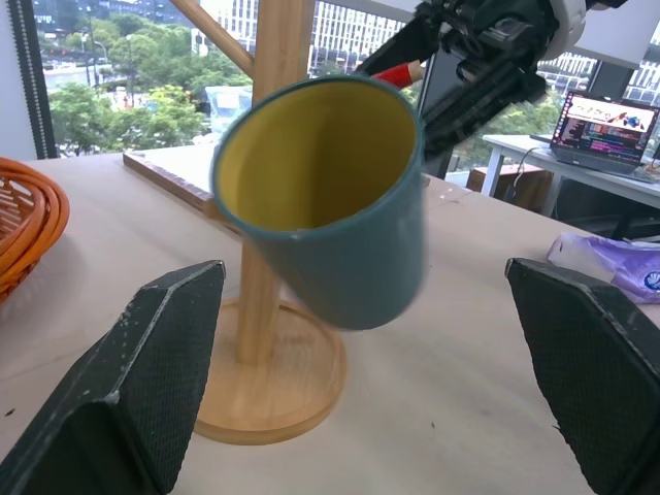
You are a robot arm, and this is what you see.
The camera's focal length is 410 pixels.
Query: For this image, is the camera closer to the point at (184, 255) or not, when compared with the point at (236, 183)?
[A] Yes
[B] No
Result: [B]
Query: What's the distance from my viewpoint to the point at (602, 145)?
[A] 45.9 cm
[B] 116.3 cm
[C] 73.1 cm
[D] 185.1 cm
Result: [B]
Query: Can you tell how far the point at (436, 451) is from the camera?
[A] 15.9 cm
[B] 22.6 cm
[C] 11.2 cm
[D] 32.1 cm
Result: [B]
